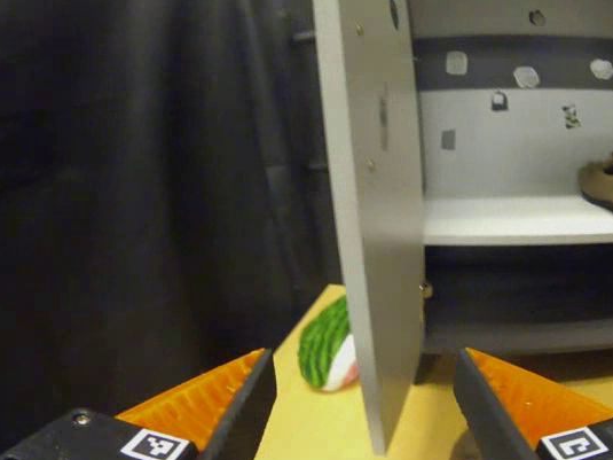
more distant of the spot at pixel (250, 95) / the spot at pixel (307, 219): the spot at pixel (307, 219)
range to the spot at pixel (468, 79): 52.6 cm
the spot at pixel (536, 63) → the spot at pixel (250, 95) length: 59.4 cm
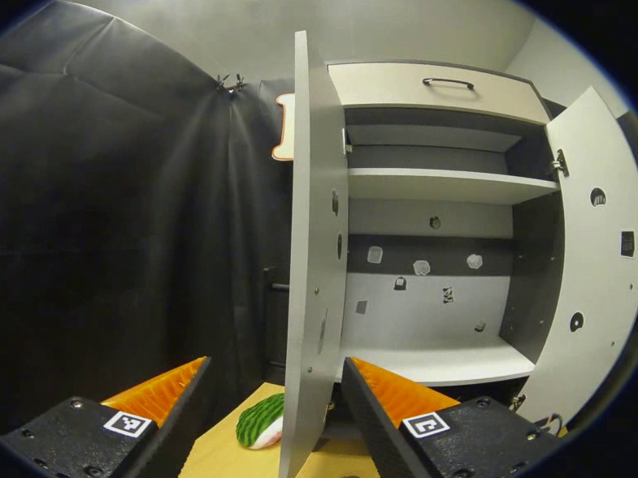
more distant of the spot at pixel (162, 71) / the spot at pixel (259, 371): the spot at pixel (259, 371)
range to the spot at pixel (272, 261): 82.1 cm
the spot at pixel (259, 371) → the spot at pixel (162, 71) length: 116.8 cm
